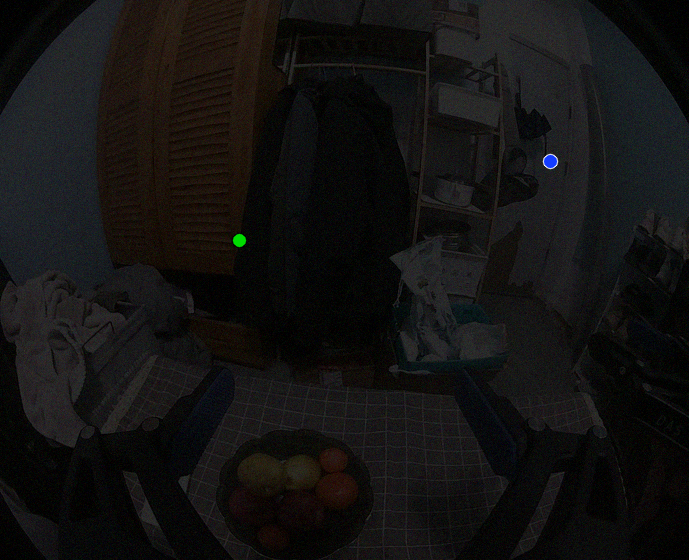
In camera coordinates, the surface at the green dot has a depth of 753 millimeters.
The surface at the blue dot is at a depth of 1250 millimeters.
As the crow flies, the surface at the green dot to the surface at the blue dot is 1988 millimeters.
